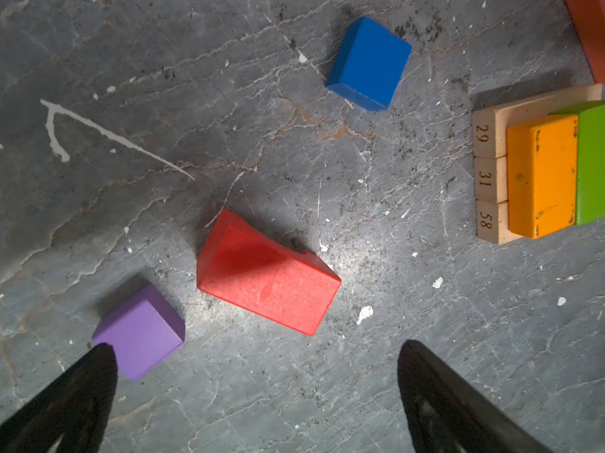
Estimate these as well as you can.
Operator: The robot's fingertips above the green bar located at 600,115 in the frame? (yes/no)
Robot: no
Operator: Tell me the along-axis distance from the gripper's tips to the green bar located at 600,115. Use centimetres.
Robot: approx. 9.0 cm
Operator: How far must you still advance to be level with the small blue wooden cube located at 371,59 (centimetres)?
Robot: approx. 8.6 cm
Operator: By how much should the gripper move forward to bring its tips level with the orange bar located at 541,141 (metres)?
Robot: approx. 0.080 m
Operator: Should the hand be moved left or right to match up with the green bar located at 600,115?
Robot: right
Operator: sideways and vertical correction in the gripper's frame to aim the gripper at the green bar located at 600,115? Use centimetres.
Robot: 17.9 cm right; 5.3 cm up
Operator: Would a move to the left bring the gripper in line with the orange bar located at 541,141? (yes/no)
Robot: no
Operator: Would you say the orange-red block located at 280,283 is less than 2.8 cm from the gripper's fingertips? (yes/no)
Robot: no
